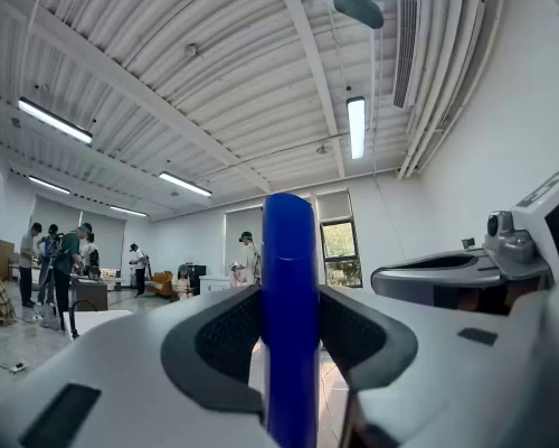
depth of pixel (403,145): 2.45 m.
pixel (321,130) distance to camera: 2.21 m.
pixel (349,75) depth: 1.31 m.
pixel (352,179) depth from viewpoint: 3.53 m.
